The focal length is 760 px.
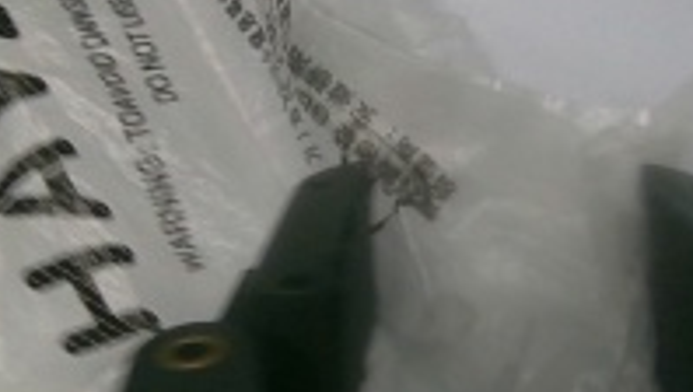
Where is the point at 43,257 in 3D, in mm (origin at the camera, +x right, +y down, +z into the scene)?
(-42, 9, 113)

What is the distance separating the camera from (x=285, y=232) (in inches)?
3.42

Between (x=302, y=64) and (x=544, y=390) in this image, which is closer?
(x=544, y=390)

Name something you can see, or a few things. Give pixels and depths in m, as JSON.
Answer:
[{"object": "bag", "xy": [509, 260], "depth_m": 0.096}]

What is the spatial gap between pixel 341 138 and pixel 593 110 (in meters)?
0.037

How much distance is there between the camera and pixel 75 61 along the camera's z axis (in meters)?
0.130

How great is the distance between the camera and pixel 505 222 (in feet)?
0.322

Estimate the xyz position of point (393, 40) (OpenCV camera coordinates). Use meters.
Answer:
(0.008, -0.024, 0.117)

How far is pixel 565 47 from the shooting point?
126 mm

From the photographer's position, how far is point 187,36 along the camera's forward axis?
13.0cm

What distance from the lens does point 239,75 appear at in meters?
0.125

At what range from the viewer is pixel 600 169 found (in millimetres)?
97

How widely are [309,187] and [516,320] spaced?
0.101ft

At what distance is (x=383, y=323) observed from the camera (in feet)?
0.321

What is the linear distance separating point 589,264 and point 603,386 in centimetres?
1.5

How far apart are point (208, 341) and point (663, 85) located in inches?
3.46

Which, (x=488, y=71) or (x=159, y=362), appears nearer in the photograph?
(x=159, y=362)

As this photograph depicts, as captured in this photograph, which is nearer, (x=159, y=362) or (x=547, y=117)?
(x=159, y=362)
